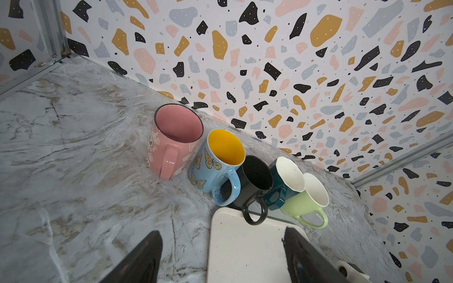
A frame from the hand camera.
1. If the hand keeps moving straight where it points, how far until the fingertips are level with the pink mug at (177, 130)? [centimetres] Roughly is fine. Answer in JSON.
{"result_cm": 25}
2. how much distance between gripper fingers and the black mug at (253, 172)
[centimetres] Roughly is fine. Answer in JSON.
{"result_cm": 29}
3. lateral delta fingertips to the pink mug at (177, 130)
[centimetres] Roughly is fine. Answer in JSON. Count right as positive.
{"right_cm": -9}
